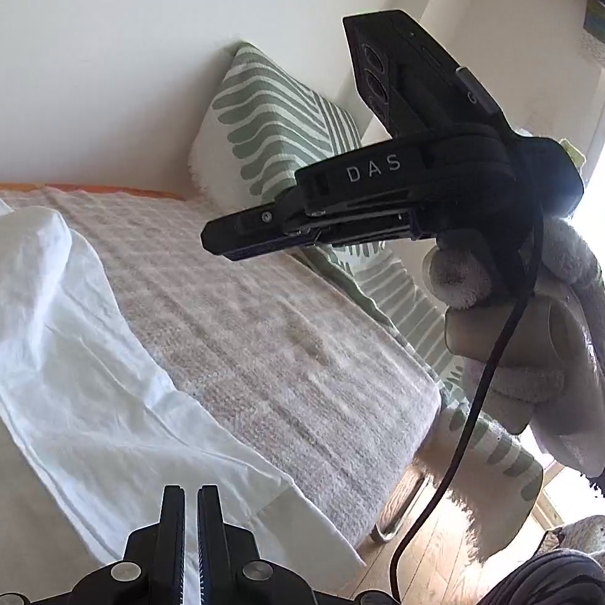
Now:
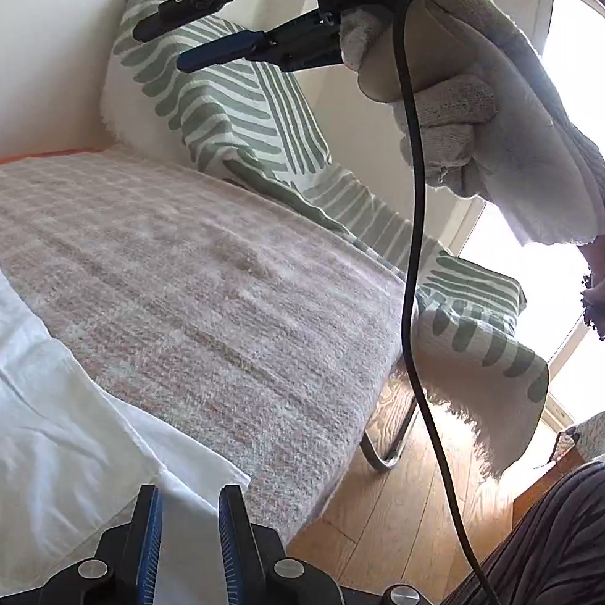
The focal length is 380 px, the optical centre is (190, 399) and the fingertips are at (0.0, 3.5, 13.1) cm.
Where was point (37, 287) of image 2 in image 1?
[155, 338]
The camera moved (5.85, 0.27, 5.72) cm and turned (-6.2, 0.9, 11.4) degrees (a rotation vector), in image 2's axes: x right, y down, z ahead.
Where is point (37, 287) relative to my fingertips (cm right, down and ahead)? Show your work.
Same point in image 1: (155, 338)
Lens distortion: too large to triangulate
Depth by eye ≈ 23.6 cm
Right of the camera ≈ -10.4 cm
Down from the camera ≈ -7.6 cm
From the fingertips = (right, down, depth) - fingertips = (-10.4, -7.6, 23.6) - (0.0, 3.5, 13.1) = (-10.4, -11.1, 10.5) cm
If I closed now, would that point be between the fingertips? no
